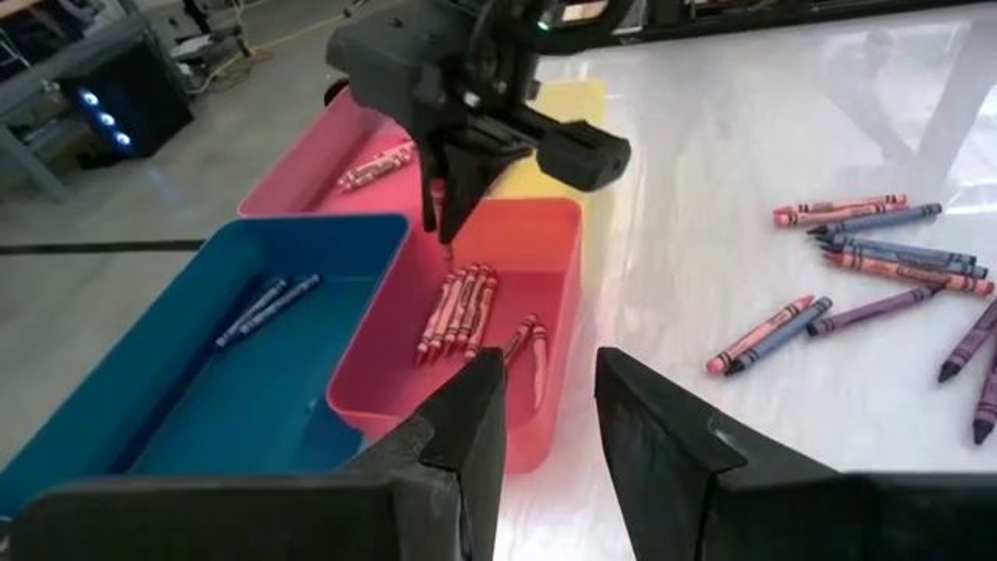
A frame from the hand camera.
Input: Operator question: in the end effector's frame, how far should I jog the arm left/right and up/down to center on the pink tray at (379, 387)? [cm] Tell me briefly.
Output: Move the gripper 9.4cm to the left and 12.4cm down.
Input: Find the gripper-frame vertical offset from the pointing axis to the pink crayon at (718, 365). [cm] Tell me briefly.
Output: Shift 9.8cm down.
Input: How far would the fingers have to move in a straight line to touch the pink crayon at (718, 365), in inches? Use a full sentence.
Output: Right now, the pink crayon at (718, 365) is 9.5in from the gripper tips.
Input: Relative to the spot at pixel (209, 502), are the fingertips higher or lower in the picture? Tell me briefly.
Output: The fingertips are higher in the picture.
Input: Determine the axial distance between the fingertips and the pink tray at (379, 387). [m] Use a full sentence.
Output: To be level with the pink tray at (379, 387), the gripper must still advance 0.198m.
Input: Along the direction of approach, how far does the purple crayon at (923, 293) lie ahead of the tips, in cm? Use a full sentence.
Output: Projected onto the approach axis, the distance from the fingertips to the purple crayon at (923, 293) comes to 20.4cm.
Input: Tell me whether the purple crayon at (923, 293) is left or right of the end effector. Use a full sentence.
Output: Relative to my fingers, the purple crayon at (923, 293) is on my right.
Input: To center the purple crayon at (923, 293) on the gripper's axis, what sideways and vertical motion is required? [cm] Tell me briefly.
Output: It's 25.9cm to the right and 5.9cm down.
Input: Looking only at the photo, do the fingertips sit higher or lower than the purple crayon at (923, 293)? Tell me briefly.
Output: The fingertips are lower in the photo.
